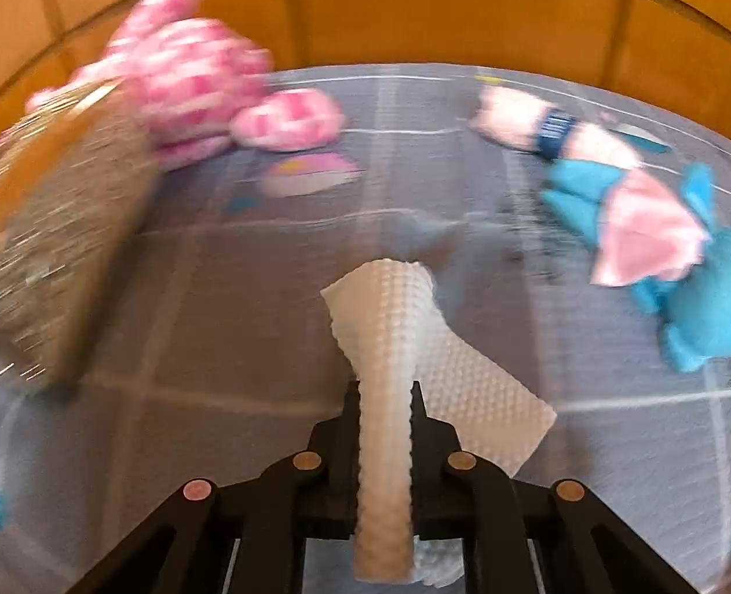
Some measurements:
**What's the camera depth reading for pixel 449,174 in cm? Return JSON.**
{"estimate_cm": 22.6}

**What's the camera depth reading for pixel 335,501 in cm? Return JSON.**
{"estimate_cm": 6.9}

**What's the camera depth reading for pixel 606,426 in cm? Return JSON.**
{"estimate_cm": 12.2}

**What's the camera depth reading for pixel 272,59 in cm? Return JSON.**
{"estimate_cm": 39.1}

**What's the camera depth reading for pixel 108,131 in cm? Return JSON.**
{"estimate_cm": 13.8}

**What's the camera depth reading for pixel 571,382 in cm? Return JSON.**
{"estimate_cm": 13.7}

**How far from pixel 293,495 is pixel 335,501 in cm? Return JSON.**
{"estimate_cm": 0.9}

